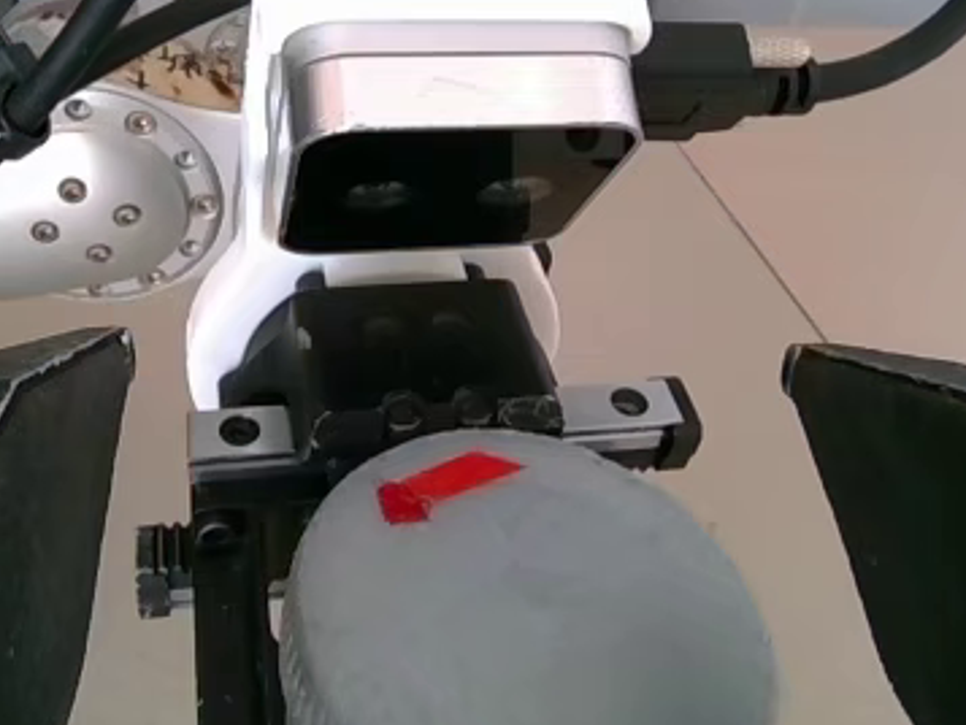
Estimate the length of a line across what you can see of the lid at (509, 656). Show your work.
Physical span ≈ 4.4 cm
Opposite edges: (282, 656), (775, 656)
Span in the image = 775 − 282 = 493 px
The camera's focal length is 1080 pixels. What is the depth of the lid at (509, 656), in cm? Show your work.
Distance from the camera = focal length × physical span / span in the image = 1080 × 4.4 / 493 = 9.6 cm
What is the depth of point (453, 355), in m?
0.154
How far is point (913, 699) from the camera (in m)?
0.083
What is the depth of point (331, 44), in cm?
11.4
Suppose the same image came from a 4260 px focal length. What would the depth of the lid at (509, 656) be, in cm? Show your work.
Distance from the camera = focal length × physical span / span in the image = 4260 × 4.4 / 493 = 38.0 cm
